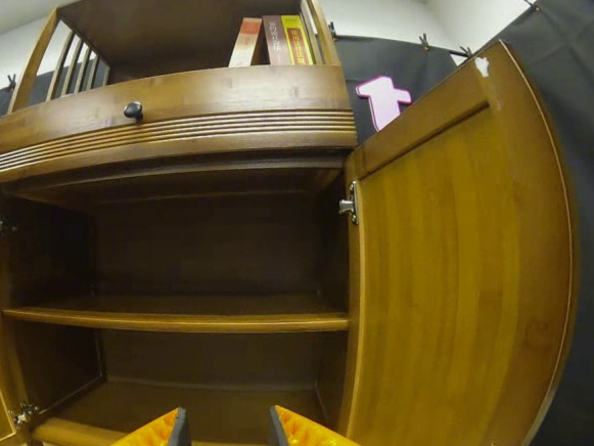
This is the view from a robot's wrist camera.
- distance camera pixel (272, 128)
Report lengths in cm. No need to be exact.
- Approximately 42 cm
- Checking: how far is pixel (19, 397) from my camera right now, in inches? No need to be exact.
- Approximately 14 in
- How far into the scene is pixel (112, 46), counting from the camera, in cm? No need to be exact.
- Approximately 77 cm
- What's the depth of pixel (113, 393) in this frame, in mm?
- Approximately 622 mm
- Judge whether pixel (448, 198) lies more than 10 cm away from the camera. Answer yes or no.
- Yes
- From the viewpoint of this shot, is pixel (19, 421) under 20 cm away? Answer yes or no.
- No
